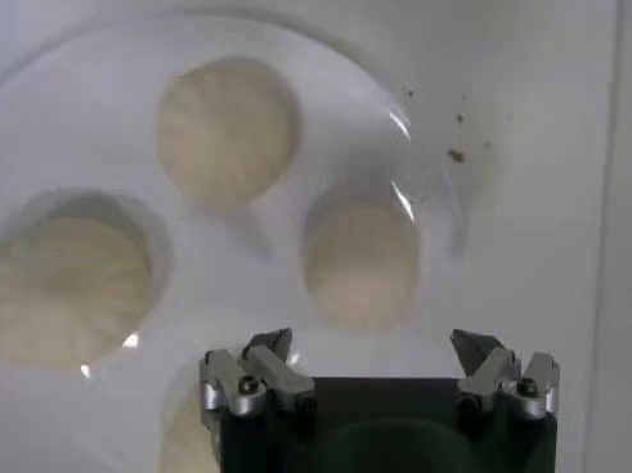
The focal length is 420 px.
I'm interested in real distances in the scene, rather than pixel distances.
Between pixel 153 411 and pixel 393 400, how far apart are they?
0.17 metres

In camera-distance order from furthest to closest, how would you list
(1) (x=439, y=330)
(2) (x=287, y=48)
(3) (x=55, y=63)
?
(1) (x=439, y=330), (2) (x=287, y=48), (3) (x=55, y=63)

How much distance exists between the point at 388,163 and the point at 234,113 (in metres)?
0.10

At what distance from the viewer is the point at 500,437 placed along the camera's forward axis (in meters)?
0.13

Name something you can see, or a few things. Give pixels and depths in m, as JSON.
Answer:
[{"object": "plate", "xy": [93, 154], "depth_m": 0.249}]

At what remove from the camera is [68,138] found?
24.4 cm

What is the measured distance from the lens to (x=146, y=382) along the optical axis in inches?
10.29

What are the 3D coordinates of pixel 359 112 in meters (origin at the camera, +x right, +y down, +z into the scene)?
(0.029, -0.081, 0.272)

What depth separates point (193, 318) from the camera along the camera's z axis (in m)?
0.27

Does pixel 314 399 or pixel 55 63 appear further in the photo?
pixel 55 63

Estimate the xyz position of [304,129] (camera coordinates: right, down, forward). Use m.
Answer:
(-0.007, -0.068, 0.269)

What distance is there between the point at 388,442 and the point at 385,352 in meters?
0.16

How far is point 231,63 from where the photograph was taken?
0.26 meters

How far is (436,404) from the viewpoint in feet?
0.48

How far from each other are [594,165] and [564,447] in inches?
9.07

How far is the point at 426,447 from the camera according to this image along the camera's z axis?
125 mm

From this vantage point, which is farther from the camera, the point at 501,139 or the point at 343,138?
the point at 501,139

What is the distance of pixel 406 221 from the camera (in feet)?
0.93
